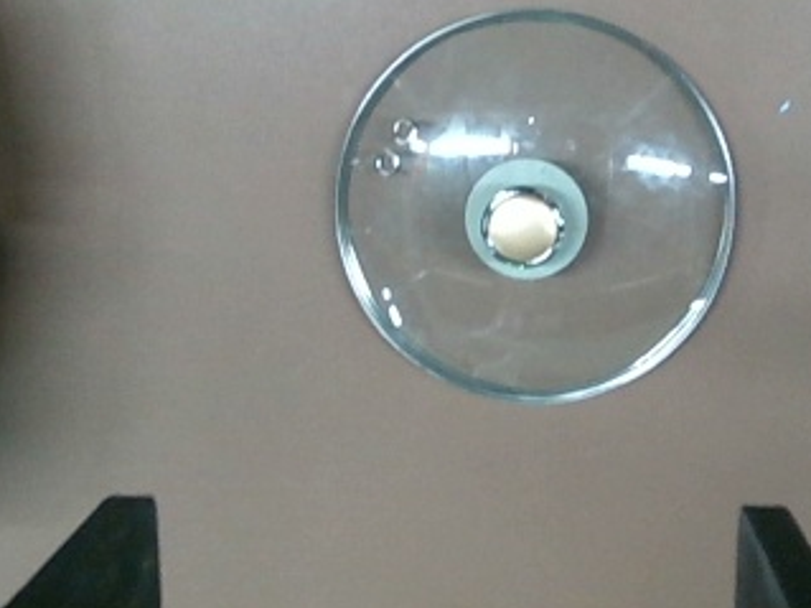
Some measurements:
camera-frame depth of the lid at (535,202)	54.3 centimeters
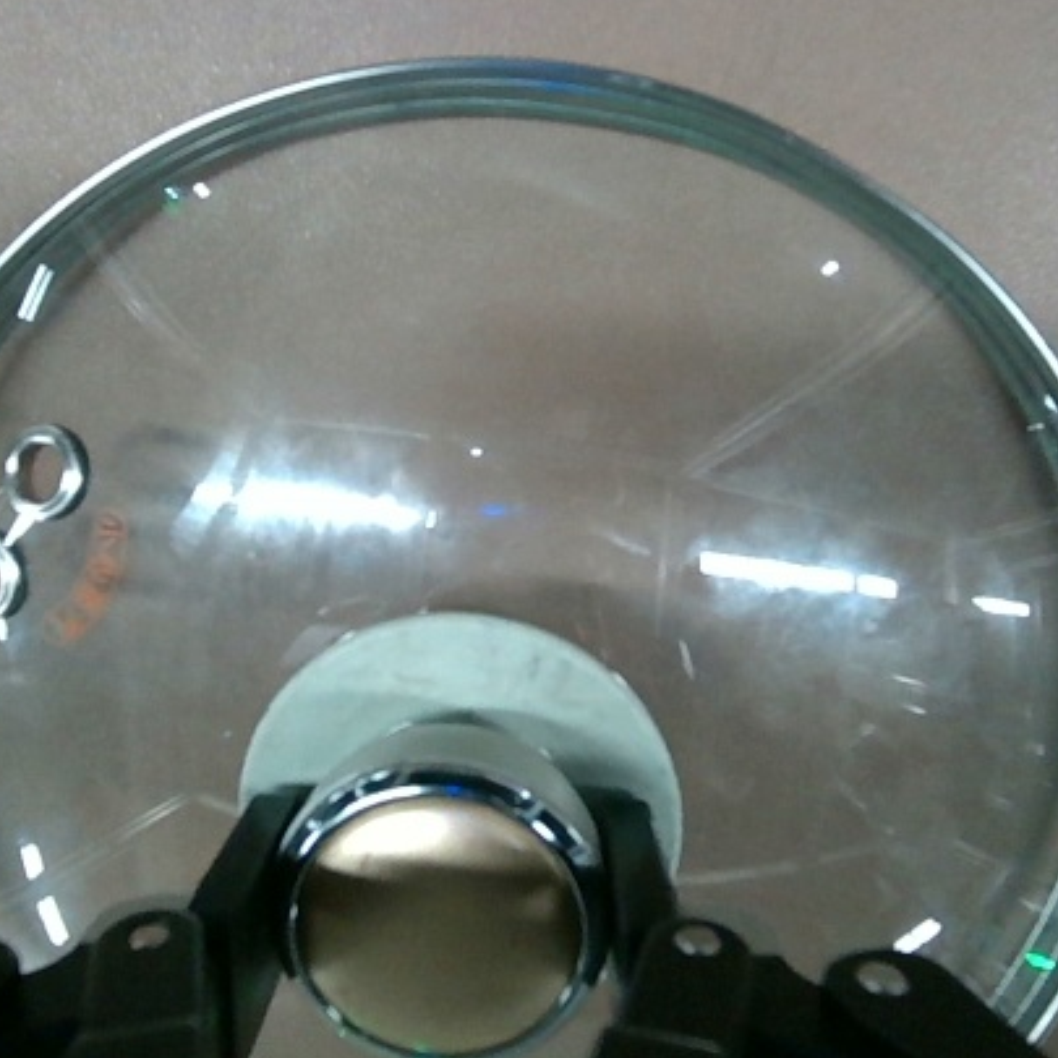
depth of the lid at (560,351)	17.8 centimeters
